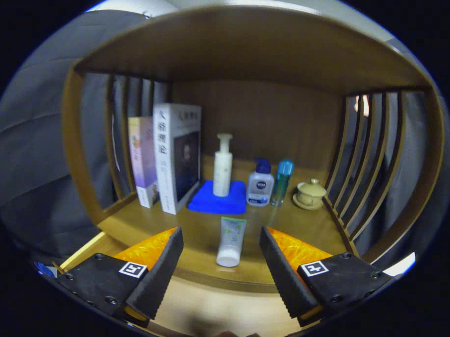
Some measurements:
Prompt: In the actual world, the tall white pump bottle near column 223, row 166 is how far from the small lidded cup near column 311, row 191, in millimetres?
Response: 232 mm

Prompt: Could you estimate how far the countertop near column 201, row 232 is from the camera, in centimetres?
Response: 29.6 cm

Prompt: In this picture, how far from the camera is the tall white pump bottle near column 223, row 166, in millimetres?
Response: 382 mm

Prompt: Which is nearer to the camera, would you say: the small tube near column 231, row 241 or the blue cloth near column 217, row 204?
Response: the small tube

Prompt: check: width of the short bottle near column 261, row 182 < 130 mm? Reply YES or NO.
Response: YES

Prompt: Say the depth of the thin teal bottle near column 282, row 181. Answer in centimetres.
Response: 35.8 cm

